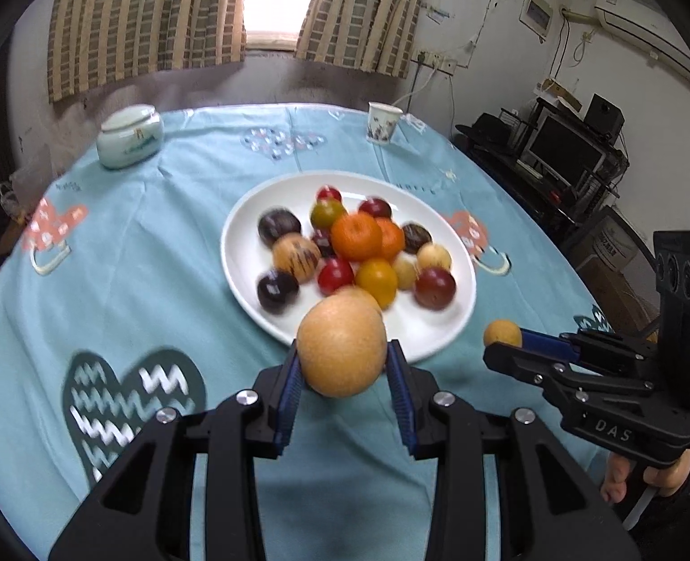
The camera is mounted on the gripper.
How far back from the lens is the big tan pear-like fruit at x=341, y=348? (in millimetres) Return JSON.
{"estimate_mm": 98}
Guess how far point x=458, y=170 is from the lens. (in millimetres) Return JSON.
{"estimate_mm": 506}
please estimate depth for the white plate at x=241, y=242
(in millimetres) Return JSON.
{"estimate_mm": 253}
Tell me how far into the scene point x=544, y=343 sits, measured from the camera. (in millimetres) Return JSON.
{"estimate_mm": 140}
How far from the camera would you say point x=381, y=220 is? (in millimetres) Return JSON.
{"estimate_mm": 278}
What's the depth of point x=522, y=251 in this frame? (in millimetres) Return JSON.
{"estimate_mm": 377}
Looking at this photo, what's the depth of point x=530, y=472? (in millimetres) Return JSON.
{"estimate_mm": 43}
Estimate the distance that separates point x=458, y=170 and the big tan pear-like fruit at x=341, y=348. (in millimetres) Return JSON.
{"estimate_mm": 535}
